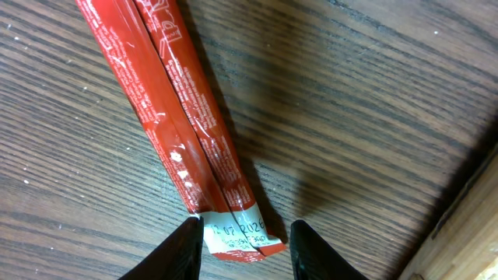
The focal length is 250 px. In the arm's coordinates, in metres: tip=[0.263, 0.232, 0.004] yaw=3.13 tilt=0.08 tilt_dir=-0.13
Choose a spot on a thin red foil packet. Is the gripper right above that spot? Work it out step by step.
Thin red foil packet: pixel (151, 57)
Spot straight below the gripper: (247, 225)
Error right in the picture ≈ -0.029 m
Error up in the picture ≈ 0.062 m
Picture right, in the arm's axes = (cos(yaw), sin(yaw)) = (cos(3.13), sin(3.13)) = (-1.000, 0.012)
Picture up, in the arm's axes = (-sin(yaw), cos(yaw)) = (-0.012, -1.000)
Move = error right * picture right + error up * picture up = -0.029 * (-1.000, 0.012) + 0.062 * (-0.012, -1.000) = (0.028, -0.062) m
New position = tip + move = (0.263, 0.232) + (0.028, -0.062) = (0.291, 0.170) m
Length of the move = sqrt(0.028^2 + (-0.062)^2) = 0.068 m
Lined up (within 0.02 m)? 0.068 >= 0.02, so no
